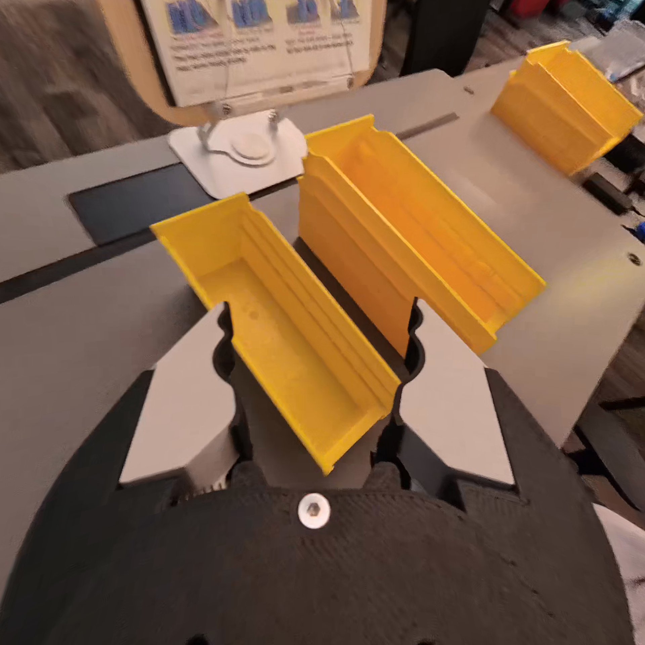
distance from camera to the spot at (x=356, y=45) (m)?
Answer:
0.360
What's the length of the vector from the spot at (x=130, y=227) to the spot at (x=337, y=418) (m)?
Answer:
0.376
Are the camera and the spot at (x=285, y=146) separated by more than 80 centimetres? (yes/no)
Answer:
no
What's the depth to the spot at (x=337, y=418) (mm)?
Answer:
332
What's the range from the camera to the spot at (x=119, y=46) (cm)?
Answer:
23.3
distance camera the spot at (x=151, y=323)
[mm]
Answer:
327
